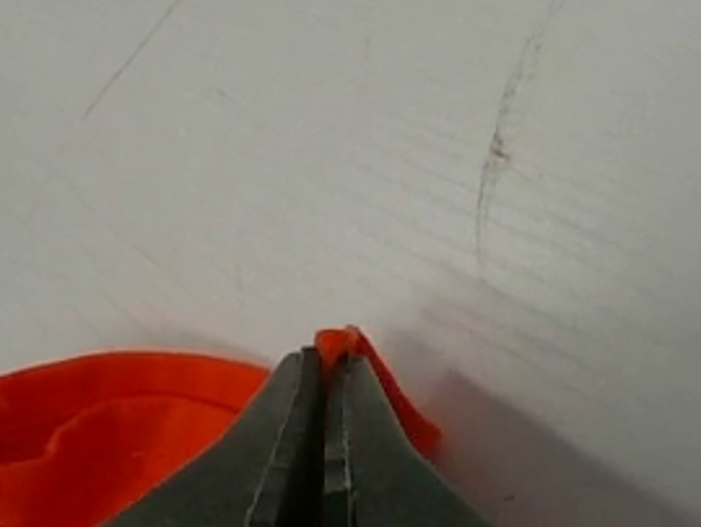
Is it the case that the spot at (502, 338) is closer to the camera than the spot at (50, 128)?
Answer:
yes
What is the depth value of the spot at (395, 214) in inches?
Answer:
~6.9 inches
From this vantage point, how far off is the spot at (497, 369) in inches?
Answer:
~6.1 inches
Report the depth value at the spot at (567, 162). Report lengths in inches.
Answer:
~6.1 inches
what is distance between the spot at (502, 338) and the spot at (395, 214)
Report lengths in inches.
Answer:
~1.3 inches
How far away from the viewer does the spot at (567, 414) sit in inches?
Answer:
~5.7 inches
does the camera sit more than 3 inches from the spot at (551, 385)
Answer:
yes
So how far is the spot at (497, 369) from the spot at (551, 385) in inches?
Answer:
~0.4 inches
